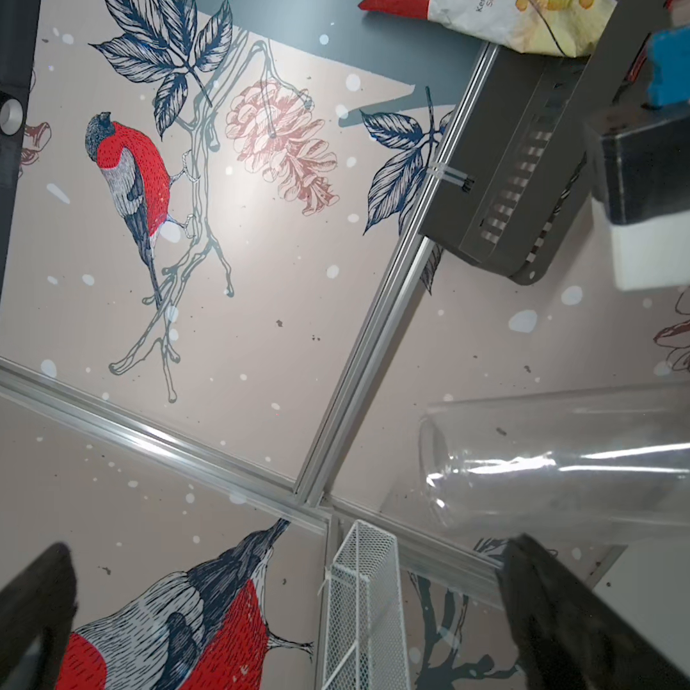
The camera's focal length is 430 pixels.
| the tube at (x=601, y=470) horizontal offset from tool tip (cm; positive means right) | 11 |
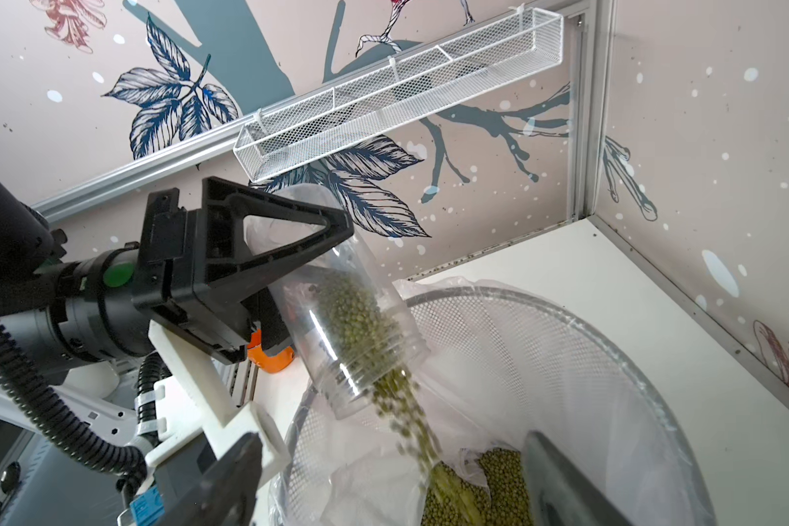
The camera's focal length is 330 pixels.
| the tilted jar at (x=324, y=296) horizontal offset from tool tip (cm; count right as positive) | -4 |
